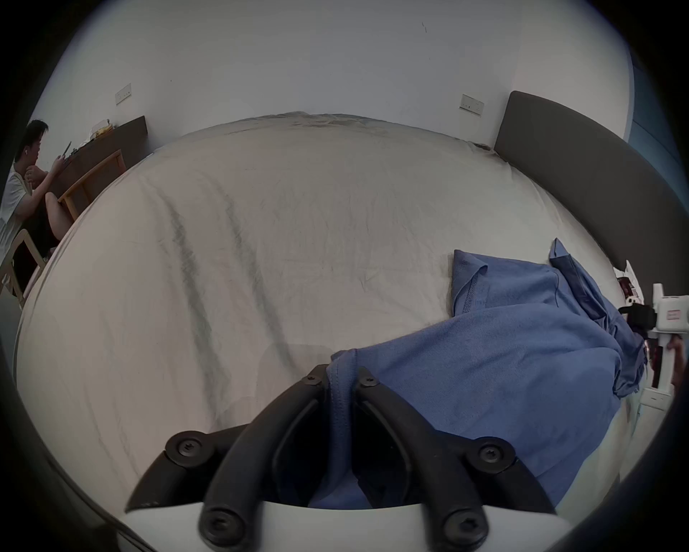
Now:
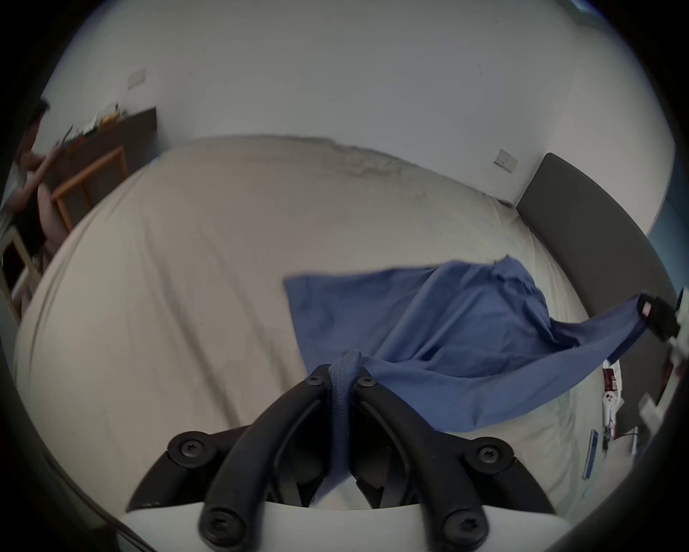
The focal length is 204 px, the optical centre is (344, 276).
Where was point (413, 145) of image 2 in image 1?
[378, 103]
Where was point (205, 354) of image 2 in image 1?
[179, 206]
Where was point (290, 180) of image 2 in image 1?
[263, 134]
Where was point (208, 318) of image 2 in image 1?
[187, 193]
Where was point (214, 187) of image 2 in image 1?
[201, 149]
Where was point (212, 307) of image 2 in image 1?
[191, 188]
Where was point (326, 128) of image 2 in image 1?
[296, 103]
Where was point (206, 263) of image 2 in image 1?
[192, 175]
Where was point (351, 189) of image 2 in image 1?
[314, 132]
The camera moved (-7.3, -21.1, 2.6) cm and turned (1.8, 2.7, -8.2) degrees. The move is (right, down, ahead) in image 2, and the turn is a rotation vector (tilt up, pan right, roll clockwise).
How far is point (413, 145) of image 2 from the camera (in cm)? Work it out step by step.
In image 1: (378, 103)
Lens distortion: too large to triangulate
Depth by eye: about 83.5 cm
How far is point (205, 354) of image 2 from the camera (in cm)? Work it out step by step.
In image 1: (179, 206)
Lens distortion: too large to triangulate
Depth by eye: about 18.2 cm
